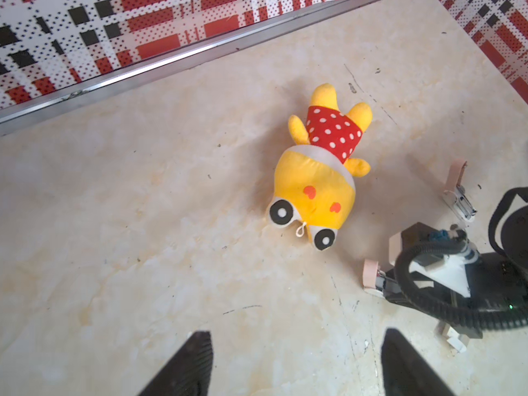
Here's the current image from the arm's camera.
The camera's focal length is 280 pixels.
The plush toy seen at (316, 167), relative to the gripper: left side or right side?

Right

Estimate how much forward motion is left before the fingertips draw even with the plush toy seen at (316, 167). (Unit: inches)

10.1 in

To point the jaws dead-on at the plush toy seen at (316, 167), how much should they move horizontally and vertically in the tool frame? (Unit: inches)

1.1 in to the right and 1.7 in down

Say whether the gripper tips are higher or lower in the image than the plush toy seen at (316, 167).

Lower

